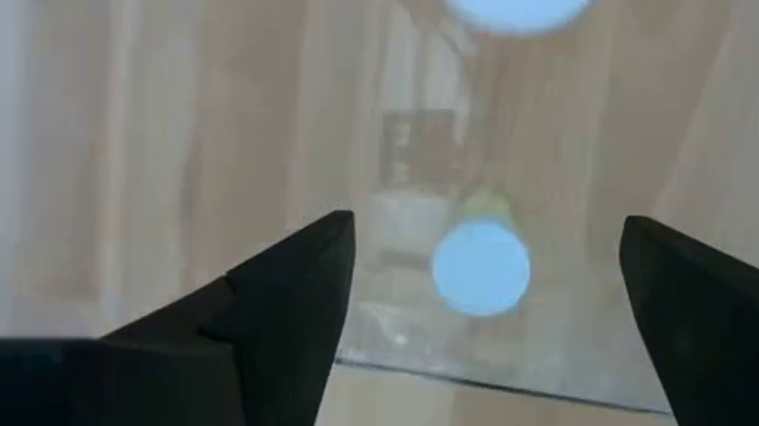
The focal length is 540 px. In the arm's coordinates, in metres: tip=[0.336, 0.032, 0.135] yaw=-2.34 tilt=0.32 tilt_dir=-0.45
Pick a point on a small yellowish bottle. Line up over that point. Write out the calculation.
Small yellowish bottle: at (483, 264)
Going straight down, the gripper lands at: (493, 214)
Gap right in the picture ≈ -0.002 m
Gap up in the picture ≈ -0.013 m
Picture right, in the arm's axes = (cos(yaw), sin(yaw)) = (cos(-2.34), sin(-2.34)) = (-0.696, -0.718)
Picture up, in the arm's axes = (-sin(yaw), cos(yaw)) = (0.718, -0.696)
Move = gap right * picture right + gap up * picture up = -0.002 * (-0.696, -0.718) + (-0.013) * (0.718, -0.696) = (-0.008, 0.010) m
Target = tip + move = (0.336, 0.032) + (-0.008, 0.010) = (0.328, 0.042) m
Distance to move = sqrt((-0.008)^2 + 0.010^2) = 0.013 m
Lined up before moving (within 0.02 m)? 0.013 < 0.02, so yes
